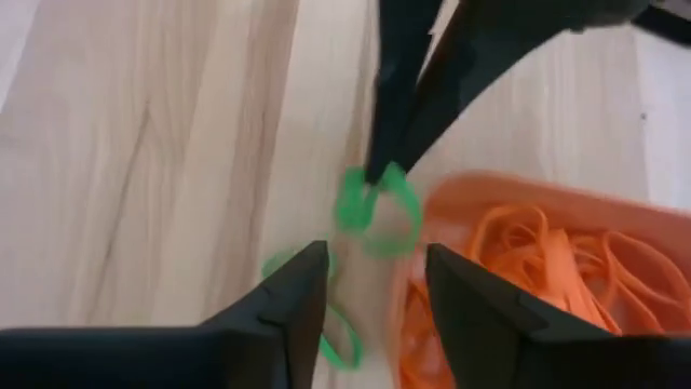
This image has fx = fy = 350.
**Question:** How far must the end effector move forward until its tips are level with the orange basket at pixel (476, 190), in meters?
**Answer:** approx. 0.050 m

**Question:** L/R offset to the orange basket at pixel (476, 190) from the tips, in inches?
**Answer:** right 1.8 in

